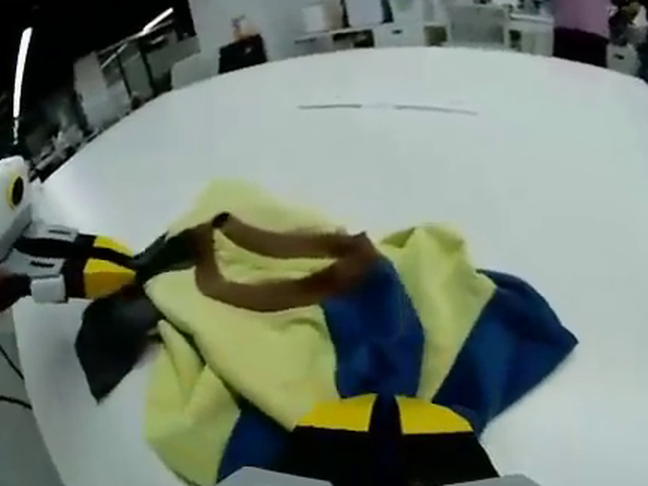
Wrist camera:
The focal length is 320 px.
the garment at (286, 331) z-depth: 159 millimeters.
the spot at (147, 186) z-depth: 438 millimeters.
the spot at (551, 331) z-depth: 122 millimeters.
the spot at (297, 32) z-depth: 2587 millimeters.
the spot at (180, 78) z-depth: 1563 millimeters.
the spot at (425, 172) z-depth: 275 millimeters.
